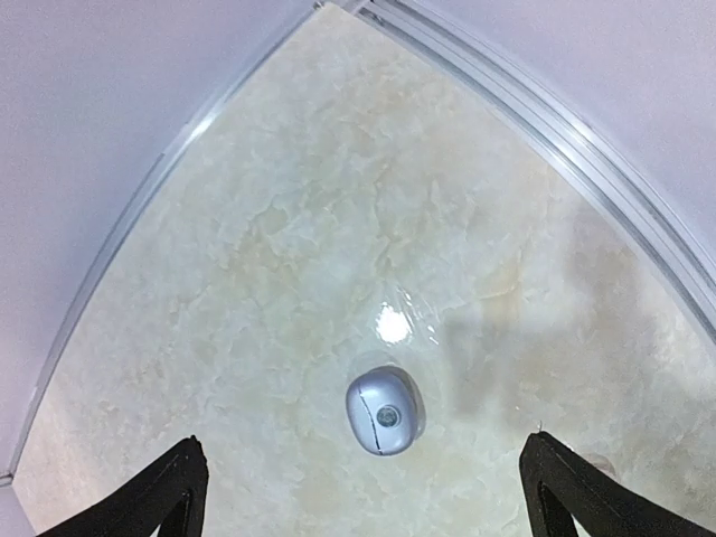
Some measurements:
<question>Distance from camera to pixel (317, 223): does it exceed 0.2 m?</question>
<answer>yep</answer>
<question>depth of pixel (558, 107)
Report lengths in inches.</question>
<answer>10.1 in</answer>
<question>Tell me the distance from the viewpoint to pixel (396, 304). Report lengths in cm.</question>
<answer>27.7 cm</answer>
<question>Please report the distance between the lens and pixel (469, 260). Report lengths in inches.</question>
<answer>10.3 in</answer>
